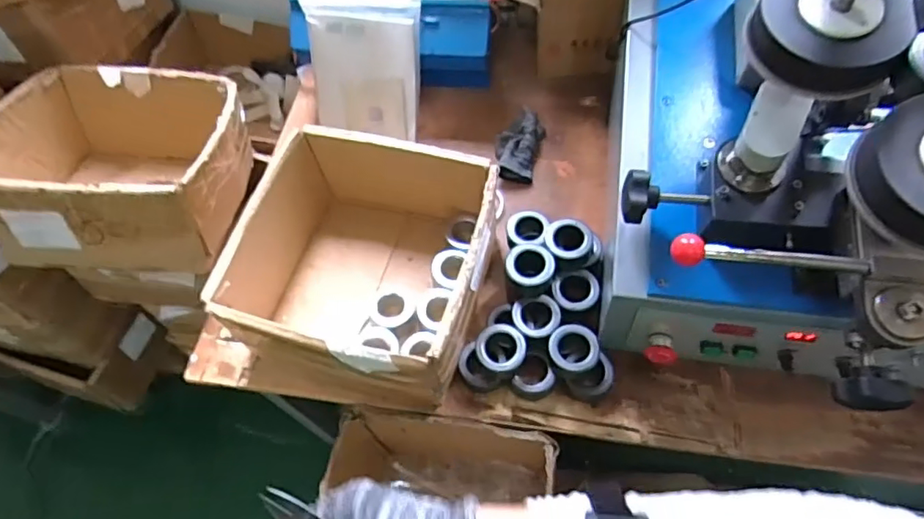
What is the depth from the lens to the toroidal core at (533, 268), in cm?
81.1
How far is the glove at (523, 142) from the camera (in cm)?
101.2
